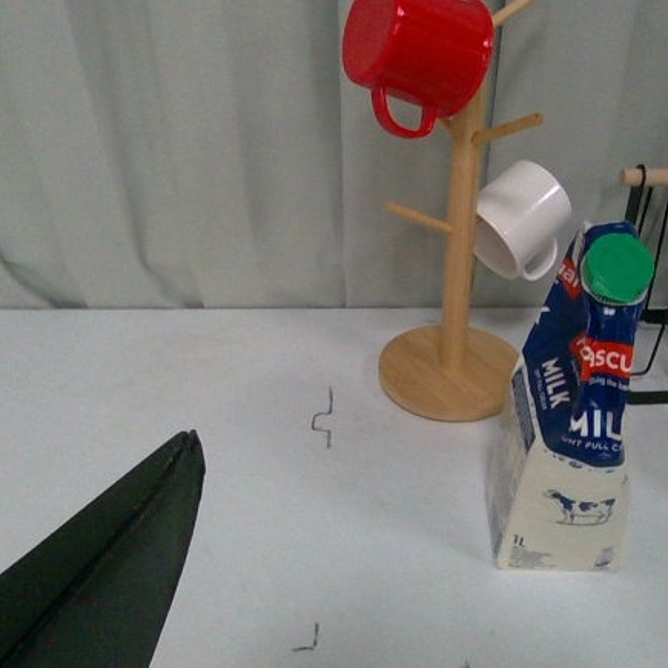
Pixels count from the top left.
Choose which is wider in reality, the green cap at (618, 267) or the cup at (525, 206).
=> cup
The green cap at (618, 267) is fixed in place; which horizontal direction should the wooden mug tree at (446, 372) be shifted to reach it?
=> right
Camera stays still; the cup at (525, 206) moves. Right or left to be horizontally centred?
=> left
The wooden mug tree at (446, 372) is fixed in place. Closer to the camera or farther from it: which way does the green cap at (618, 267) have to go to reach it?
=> farther
